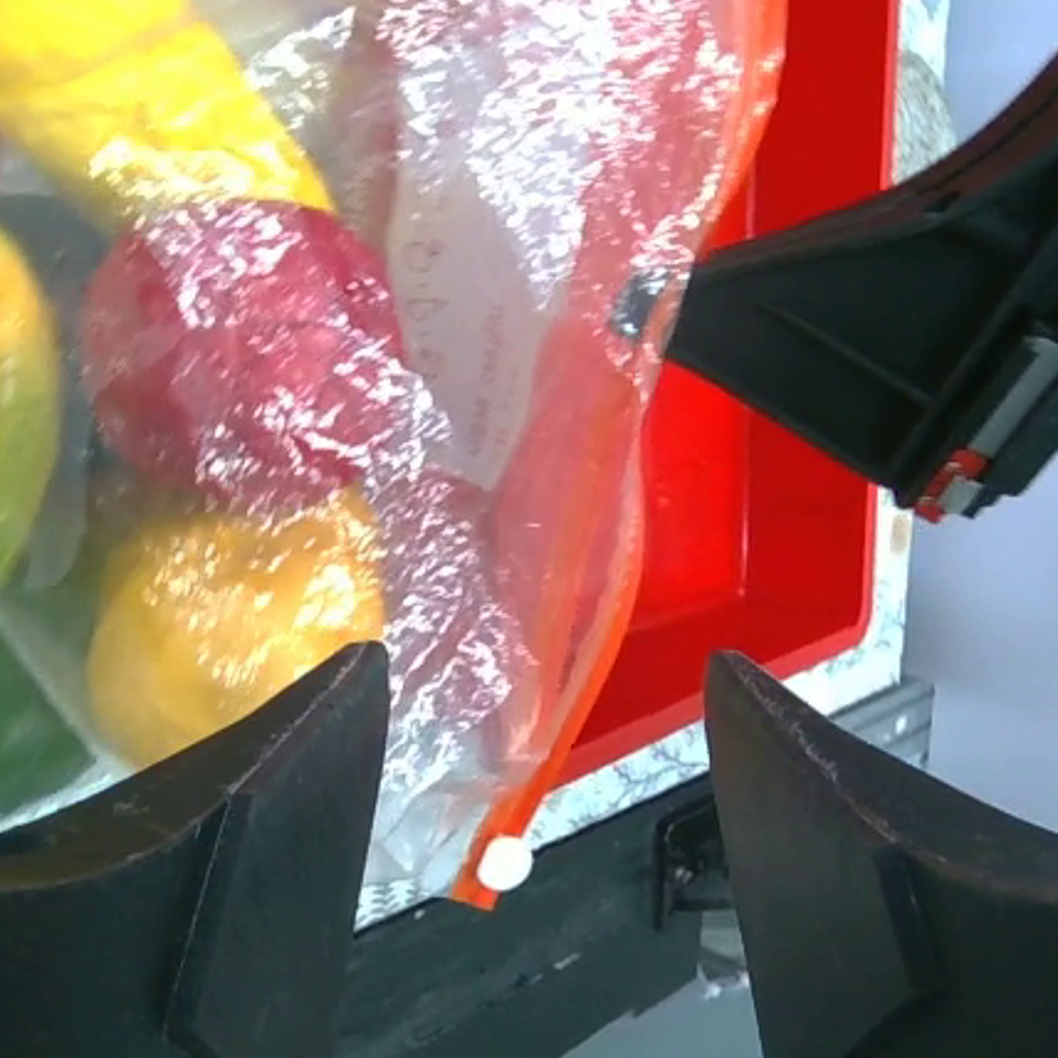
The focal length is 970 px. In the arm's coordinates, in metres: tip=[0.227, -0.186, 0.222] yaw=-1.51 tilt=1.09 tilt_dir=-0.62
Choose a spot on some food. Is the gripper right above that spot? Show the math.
Food: at (228, 606)
Spot straight below the gripper: (266, 615)
Error right in the picture: about -0.006 m
Error up in the picture: about 0.001 m
Picture right, in the arm's axes = (cos(yaw), sin(yaw)) = (cos(-1.51), sin(-1.51)) = (0.061, -0.998)
Picture up, in the arm's axes = (-sin(yaw), cos(yaw)) = (0.998, 0.061)
Move = error right * picture right + error up * picture up = -0.006 * (0.061, -0.998) + 0.001 * (0.998, 0.061) = (0.001, 0.006) m
Target = tip + move = (0.227, -0.186) + (0.001, 0.006) = (0.228, -0.180) m
Length of the move = sqrt(0.001^2 + 0.006^2) = 0.006 m
Lined up (within 0.02 m)? 0.006 < 0.02, so yes
